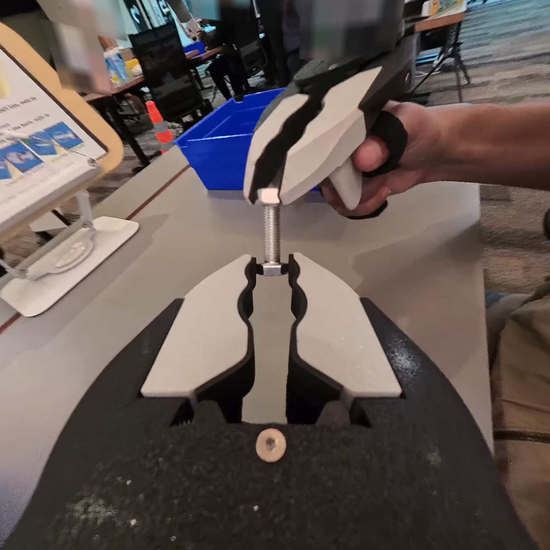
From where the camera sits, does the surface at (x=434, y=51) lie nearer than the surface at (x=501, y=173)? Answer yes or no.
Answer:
No.
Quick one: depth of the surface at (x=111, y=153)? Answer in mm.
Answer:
396 mm.
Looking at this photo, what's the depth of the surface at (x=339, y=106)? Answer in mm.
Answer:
124 mm.
